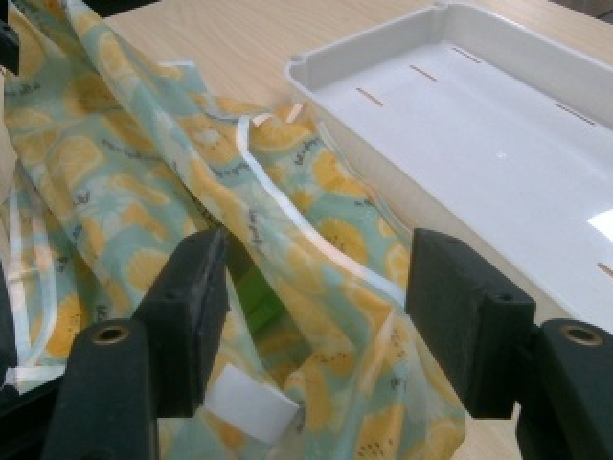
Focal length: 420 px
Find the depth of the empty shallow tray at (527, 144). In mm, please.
roughly 333 mm
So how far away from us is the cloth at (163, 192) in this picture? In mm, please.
roughly 206 mm
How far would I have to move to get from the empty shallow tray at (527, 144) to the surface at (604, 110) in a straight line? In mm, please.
roughly 68 mm
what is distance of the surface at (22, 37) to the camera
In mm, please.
roughly 211 mm
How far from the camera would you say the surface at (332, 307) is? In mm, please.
roughly 182 mm
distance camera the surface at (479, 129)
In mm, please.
roughly 345 mm
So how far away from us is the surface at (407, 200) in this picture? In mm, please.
roughly 275 mm
